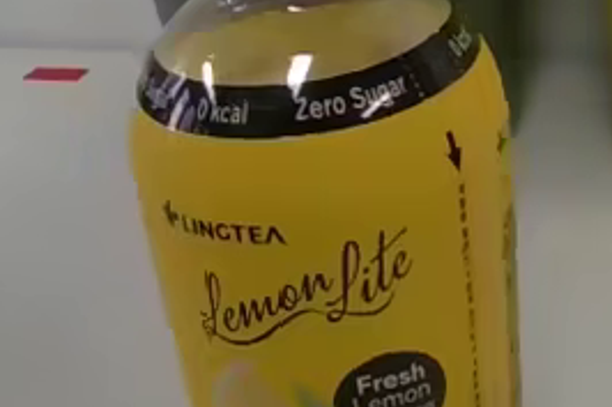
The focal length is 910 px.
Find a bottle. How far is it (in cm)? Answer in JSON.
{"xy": [327, 196], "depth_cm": 12.2}
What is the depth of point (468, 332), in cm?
14.0
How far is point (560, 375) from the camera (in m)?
0.30
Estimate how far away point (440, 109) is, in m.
0.13
